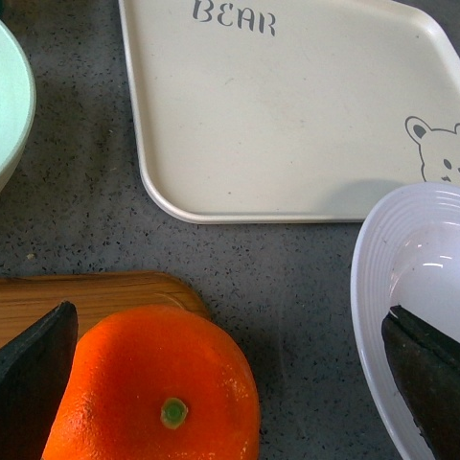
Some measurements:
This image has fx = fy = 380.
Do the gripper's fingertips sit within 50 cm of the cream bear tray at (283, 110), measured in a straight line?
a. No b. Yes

b

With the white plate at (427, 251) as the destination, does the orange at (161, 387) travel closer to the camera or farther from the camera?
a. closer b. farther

b

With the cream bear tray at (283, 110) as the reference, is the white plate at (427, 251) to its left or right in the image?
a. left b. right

b

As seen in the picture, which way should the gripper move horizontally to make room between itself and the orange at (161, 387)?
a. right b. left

a

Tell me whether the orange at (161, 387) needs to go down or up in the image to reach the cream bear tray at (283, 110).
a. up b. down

a

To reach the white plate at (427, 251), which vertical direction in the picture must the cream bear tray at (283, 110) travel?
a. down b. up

a

